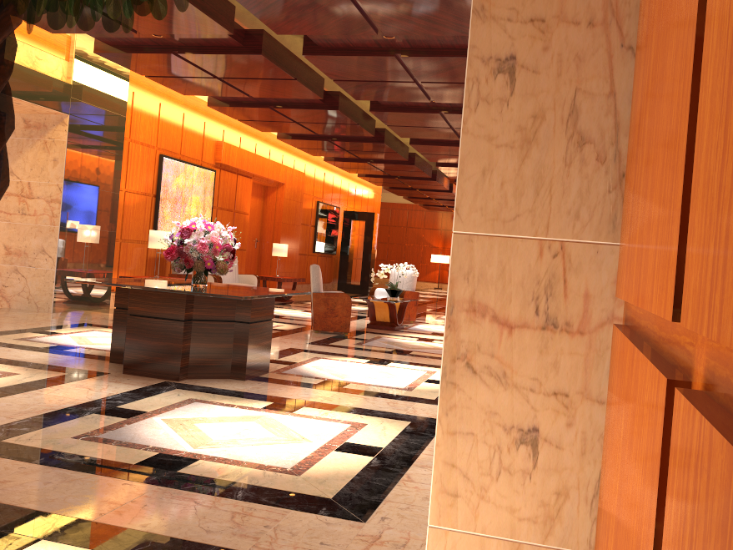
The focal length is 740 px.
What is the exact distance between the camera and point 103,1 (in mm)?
633

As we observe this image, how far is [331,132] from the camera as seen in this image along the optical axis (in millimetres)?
13009

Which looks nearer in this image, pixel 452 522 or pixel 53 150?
pixel 452 522

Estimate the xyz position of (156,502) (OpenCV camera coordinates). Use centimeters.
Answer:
(-90, 98, 321)

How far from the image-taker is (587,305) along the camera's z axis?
143 centimetres

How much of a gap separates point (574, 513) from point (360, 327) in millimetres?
10473

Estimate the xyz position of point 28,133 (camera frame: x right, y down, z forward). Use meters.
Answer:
(-4.73, -1.99, 10.34)

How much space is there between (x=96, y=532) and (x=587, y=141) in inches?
93.7

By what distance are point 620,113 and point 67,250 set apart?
33.3 ft

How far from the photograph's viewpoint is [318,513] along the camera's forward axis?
3.24 m

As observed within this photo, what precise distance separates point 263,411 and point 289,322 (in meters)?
6.57

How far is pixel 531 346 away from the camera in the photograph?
1458 mm

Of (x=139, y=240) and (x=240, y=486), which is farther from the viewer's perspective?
(x=139, y=240)

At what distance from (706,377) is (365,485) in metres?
3.28

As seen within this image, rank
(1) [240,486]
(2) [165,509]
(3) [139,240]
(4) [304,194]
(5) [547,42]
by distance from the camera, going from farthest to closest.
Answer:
(4) [304,194]
(3) [139,240]
(1) [240,486]
(2) [165,509]
(5) [547,42]

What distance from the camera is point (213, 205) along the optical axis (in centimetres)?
1447

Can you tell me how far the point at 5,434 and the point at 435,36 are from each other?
5.28 meters

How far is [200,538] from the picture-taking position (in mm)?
2866

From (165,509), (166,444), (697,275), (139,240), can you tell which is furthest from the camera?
(139,240)

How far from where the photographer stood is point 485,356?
4.86 feet

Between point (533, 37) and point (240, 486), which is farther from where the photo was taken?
point (240, 486)

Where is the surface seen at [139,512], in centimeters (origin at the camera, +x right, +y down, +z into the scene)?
(-94, 98, 309)

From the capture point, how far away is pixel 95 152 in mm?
10797
